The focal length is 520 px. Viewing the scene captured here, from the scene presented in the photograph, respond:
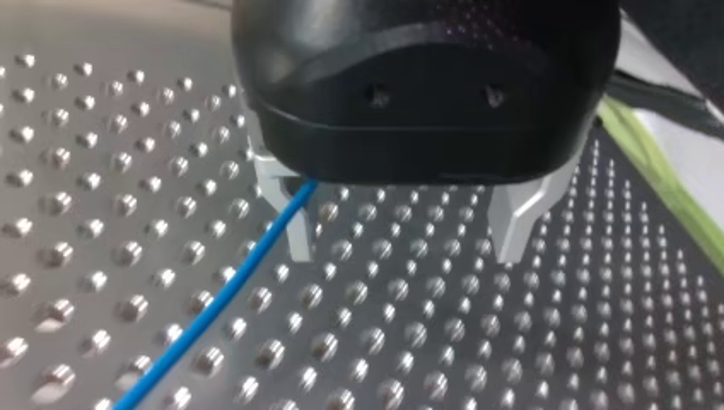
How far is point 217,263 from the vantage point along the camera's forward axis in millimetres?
183

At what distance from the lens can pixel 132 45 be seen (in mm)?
234

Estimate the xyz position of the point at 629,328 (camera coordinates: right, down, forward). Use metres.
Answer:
(0.132, 0.055, 0.264)

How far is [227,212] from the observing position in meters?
0.199

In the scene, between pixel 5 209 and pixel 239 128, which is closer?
pixel 5 209

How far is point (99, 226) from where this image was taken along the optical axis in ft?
0.566

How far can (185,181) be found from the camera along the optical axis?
0.199 metres

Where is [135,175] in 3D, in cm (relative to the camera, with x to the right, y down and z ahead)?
(-8.5, -1.7, 19.1)

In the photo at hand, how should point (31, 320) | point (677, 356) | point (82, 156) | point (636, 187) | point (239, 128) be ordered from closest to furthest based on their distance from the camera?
point (31, 320), point (82, 156), point (239, 128), point (677, 356), point (636, 187)

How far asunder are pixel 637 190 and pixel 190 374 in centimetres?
33.1

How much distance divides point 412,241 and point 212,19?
0.158 m

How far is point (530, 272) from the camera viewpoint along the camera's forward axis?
0.842 feet

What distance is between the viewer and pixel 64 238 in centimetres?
16.4

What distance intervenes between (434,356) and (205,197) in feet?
0.350

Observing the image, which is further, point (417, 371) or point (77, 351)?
point (417, 371)

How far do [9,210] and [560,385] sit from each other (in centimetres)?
21.3

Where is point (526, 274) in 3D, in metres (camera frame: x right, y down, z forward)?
(0.078, 0.026, 0.255)

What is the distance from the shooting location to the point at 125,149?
19.6 cm

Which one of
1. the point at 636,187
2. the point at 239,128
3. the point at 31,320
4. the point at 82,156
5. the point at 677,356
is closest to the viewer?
the point at 31,320

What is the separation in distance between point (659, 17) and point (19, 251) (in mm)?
814

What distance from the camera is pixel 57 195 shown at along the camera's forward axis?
17.2 cm

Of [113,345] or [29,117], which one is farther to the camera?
[29,117]

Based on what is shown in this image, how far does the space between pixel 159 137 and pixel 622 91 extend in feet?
1.526
